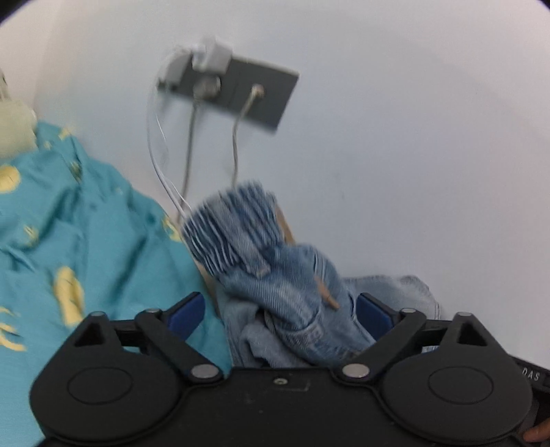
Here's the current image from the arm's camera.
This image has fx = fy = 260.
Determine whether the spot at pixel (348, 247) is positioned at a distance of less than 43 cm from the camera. Yes
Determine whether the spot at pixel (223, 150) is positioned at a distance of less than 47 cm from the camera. Yes
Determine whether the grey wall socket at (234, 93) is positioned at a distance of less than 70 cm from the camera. Yes
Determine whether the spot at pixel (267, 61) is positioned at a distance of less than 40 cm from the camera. Yes
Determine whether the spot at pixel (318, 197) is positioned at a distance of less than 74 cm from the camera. Yes
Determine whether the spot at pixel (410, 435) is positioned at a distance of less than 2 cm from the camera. No
